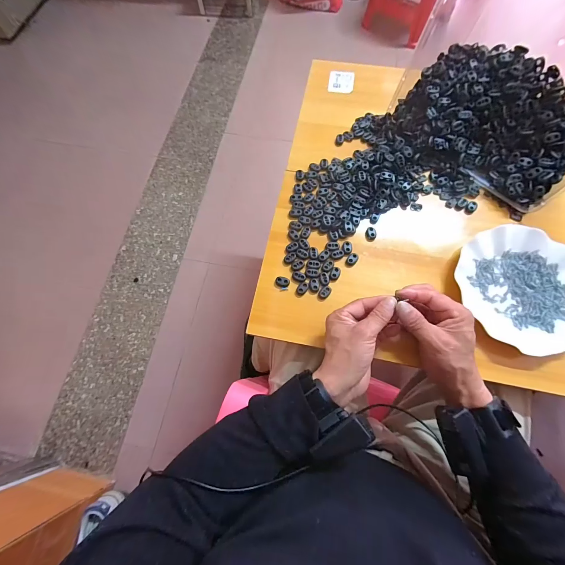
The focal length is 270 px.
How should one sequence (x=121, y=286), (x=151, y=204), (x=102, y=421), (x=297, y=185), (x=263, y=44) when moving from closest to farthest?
(x=297, y=185)
(x=102, y=421)
(x=121, y=286)
(x=151, y=204)
(x=263, y=44)

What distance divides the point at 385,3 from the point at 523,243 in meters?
1.708

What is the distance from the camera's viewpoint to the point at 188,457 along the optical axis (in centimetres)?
31.4

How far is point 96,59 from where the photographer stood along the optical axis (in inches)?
52.03

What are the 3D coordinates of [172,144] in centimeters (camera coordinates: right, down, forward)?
(-48.5, -61.1, 121.3)

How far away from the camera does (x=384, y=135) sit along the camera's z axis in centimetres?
50.2

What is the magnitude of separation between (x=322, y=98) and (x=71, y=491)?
1.055 m

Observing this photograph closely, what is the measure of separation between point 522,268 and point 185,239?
3.170ft

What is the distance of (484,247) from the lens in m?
0.418

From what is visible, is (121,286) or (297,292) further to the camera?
(121,286)

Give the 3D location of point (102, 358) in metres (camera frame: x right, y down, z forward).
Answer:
(-0.581, 0.247, 0.887)

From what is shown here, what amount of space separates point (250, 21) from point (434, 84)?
1.560 m

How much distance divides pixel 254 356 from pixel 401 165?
1.716ft

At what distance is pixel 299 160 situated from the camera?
498 mm

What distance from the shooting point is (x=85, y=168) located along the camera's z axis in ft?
3.293

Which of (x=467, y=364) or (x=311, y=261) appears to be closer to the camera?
(x=467, y=364)

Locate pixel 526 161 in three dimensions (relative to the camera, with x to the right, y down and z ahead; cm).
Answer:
(39.0, -19.4, 43.9)

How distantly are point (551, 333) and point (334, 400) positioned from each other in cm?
32.3

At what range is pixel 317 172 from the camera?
19.18 inches

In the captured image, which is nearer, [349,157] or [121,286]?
[349,157]

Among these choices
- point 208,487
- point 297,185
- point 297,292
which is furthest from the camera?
point 297,185

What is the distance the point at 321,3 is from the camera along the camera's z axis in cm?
147.2

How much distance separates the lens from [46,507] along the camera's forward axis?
60.6 centimetres
